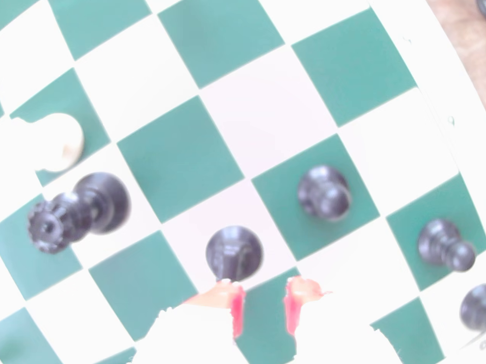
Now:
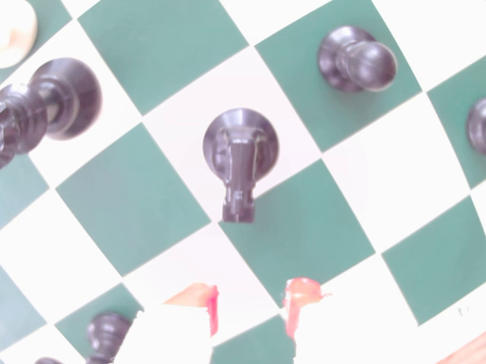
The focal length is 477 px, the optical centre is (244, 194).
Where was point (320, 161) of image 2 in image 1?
[295, 268]
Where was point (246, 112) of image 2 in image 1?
[240, 229]
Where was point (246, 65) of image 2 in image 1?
[242, 193]
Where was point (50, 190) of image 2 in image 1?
[84, 270]
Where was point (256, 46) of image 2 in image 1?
[251, 179]
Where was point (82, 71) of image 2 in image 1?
[117, 185]
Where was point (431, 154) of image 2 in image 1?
[385, 266]
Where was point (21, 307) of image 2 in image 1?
[48, 358]
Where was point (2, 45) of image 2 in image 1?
[56, 156]
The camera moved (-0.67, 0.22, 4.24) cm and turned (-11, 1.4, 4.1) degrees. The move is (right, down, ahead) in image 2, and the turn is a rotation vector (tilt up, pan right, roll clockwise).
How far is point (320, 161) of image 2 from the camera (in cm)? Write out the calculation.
In image 1: (295, 268)
Lens distortion: small
Without the rotation = (295, 268) rotated by (11, -1.4, -4.1) degrees = (285, 172)
Parallax in x = 285 - 320 = -35 px
Pixels from centre = 285 - 244 = 41 px
Depth = (focal length · move right - pixels from centre · move ahead) / parallax = (477 · (-0.67) - 41 · 4.24) / (-35) = (-319.59 - 173.84) / (-35) = -493.43 / (-35) = 14.1 cm
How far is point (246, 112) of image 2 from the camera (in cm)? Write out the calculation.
In image 1: (240, 229)
Lens distortion: small
Without the rotation = (240, 229) rotated by (11, -1.4, -4.1) degrees = (228, 138)
Parallax in y = 138 - 112 = 26 px
Pixels from centre = 138 - 194 = -56 px
Depth = (focal length · move down - pixels from centre · move ahead) / parallax = (477 · 0.22 - (-56) · 4.24) / 26 = (104.94 - (-237.44)) / 26 = 342.38 / 26 = 13.2 cm
